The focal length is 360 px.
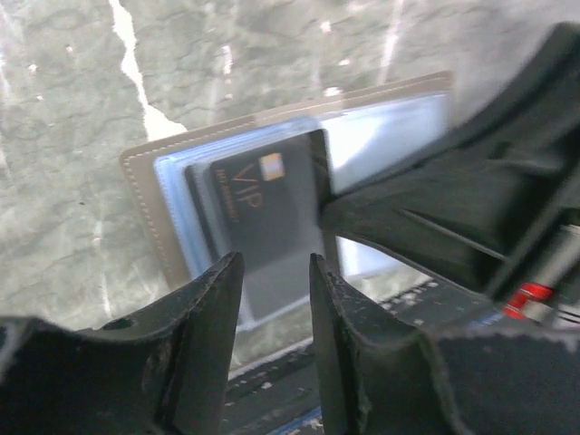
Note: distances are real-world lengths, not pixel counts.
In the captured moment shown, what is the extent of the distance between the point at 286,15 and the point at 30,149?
113mm

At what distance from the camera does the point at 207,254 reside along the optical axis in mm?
159

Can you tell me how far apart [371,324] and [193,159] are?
97 millimetres

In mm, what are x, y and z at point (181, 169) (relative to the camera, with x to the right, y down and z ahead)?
(-43, -20, 142)

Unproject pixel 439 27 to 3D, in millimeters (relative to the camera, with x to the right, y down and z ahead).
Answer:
(78, -100, 183)

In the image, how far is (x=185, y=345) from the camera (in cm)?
7.5

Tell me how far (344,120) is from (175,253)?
0.10m

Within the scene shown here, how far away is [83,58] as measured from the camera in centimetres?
12.4

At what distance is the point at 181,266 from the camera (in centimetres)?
16.5

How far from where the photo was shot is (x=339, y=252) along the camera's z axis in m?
0.19

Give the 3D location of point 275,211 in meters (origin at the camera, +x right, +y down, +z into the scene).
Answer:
(-0.006, -0.004, 0.161)

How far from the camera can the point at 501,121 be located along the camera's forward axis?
13.4 centimetres

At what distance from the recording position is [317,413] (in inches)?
9.22

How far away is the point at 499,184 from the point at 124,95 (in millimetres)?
148

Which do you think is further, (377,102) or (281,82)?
(377,102)

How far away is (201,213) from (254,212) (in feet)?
0.07

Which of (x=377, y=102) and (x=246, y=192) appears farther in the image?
(x=377, y=102)

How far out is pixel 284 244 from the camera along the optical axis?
170 millimetres

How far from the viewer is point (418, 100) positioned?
18.5 cm

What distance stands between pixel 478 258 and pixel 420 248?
0.02m

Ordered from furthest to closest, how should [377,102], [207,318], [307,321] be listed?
[307,321], [377,102], [207,318]

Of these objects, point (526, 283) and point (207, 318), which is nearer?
point (207, 318)

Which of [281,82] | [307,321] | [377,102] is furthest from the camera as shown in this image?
[307,321]
